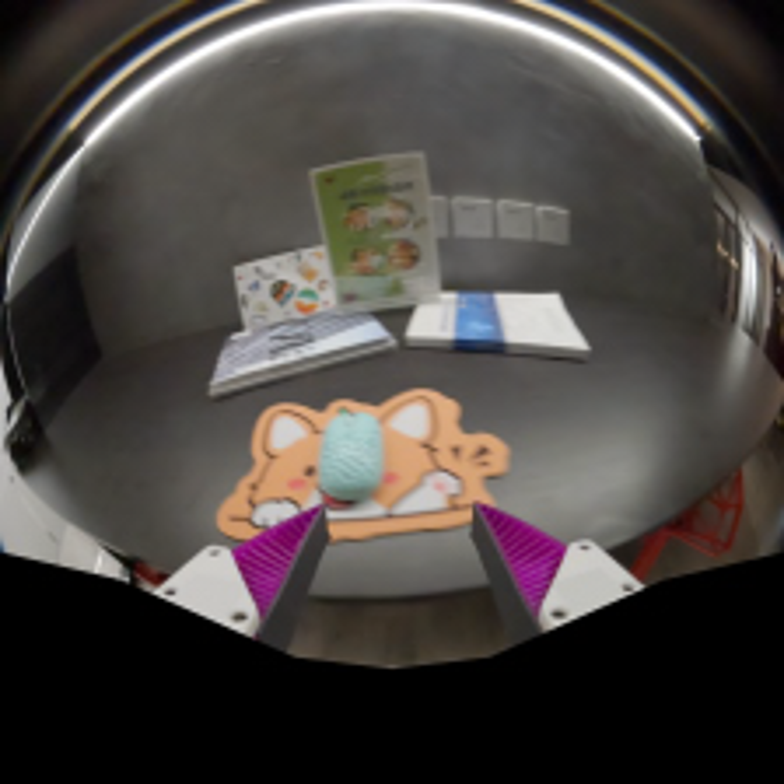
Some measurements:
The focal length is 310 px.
- distance from camera to the book near (505,323), in cm? Return JSON.
- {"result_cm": 49.3}
- Tell me the width of the small teal mouse near (351,446) in the real world. (in cm) Return JSON.
- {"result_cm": 5.5}
- How much is the distance from the small teal mouse near (351,446) to the book near (505,323), in cm? Return JSON.
- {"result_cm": 36.5}
